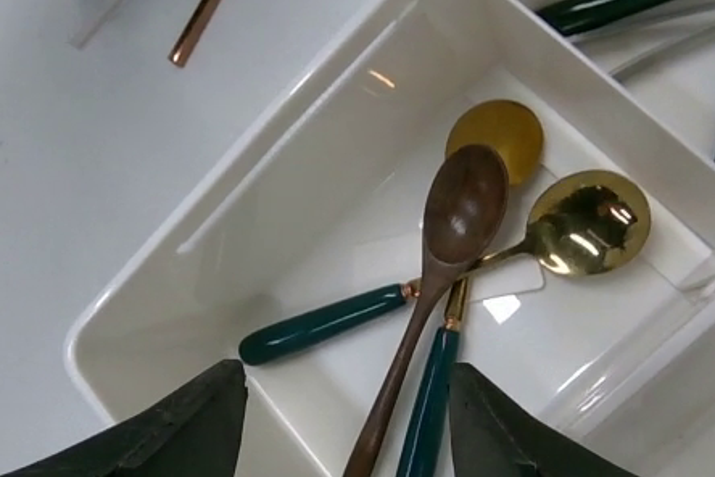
the brown chopstick @ (x=181, y=53) side relative to gripper (left/right):
Left.
the brown spoon @ (x=467, y=199) depth value:
0.248 m.
the brown spoon @ (x=467, y=199) side relative to gripper (left/right):
Right.
the white tray @ (x=277, y=236) distance from fingertips:
0.131 m.
